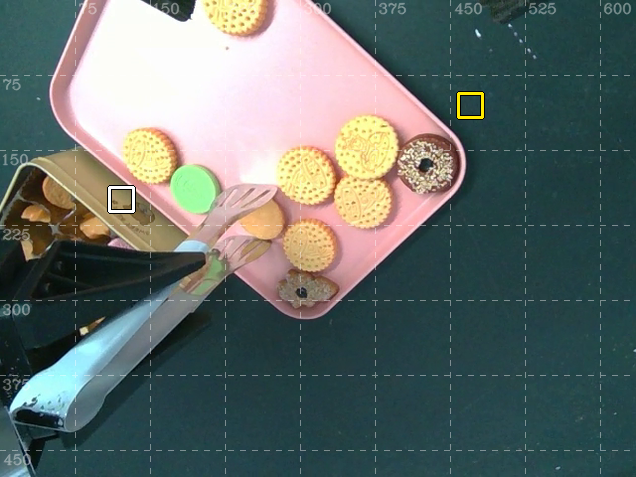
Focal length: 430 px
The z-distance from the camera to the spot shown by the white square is 39 centimetres.
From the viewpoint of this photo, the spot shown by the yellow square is 30 centimetres away.
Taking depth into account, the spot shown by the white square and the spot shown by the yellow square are 30 centimetres apart.
